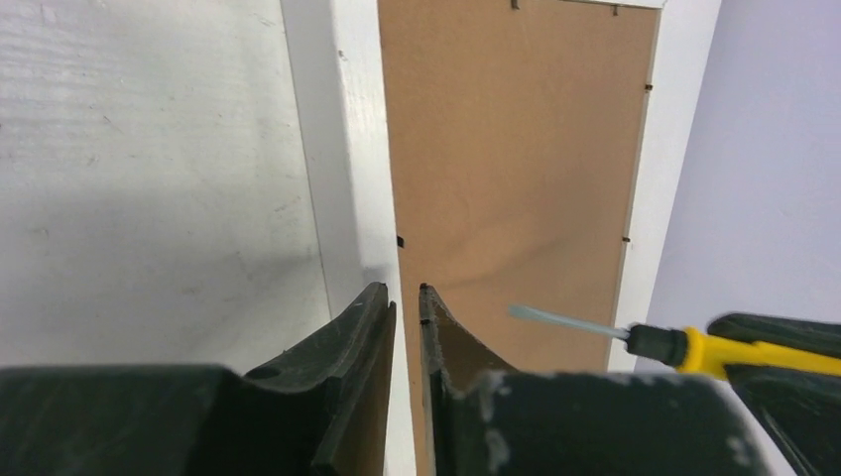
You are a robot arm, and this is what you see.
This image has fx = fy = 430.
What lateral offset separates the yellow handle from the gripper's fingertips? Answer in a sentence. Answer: It's 118 mm right.
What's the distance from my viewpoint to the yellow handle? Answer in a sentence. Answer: The depth is 161 mm.
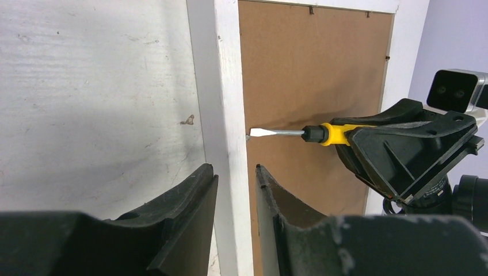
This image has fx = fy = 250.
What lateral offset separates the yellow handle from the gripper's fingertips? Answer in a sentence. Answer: It's 85 mm right.
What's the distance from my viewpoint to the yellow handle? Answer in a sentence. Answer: The depth is 209 mm.
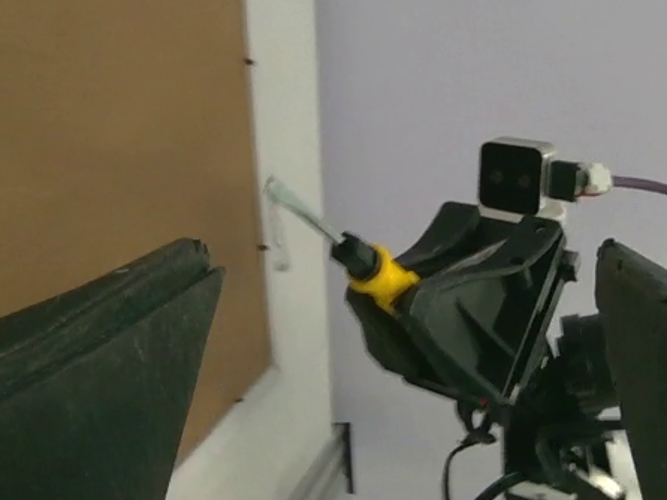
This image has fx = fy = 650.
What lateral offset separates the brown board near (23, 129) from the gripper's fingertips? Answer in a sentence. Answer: It's 161 mm left.
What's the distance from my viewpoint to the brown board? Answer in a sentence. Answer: The depth is 265 mm.
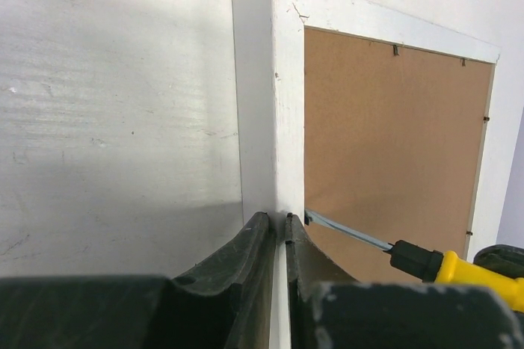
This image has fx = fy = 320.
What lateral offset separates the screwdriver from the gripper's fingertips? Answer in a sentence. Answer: It's 68 mm right.
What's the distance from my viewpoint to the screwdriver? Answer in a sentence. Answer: The depth is 135 mm.
